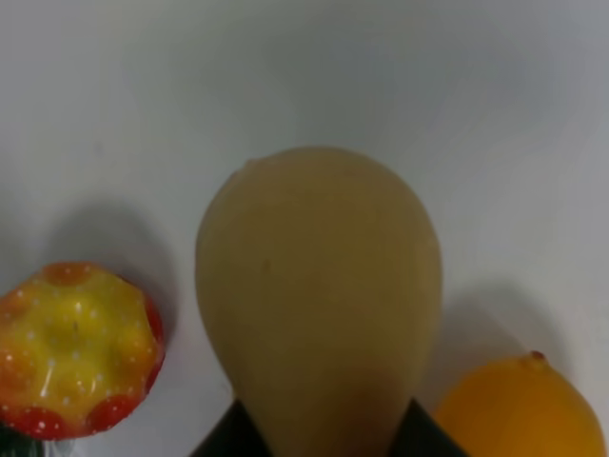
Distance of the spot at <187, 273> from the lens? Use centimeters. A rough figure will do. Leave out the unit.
26
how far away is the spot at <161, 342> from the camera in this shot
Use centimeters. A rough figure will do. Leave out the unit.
23
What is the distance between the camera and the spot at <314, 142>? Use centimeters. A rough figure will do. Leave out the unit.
25
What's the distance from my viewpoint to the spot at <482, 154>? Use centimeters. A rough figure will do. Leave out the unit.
24
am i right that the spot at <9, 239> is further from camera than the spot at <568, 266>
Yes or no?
yes
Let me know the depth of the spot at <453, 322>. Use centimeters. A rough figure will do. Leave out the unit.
24
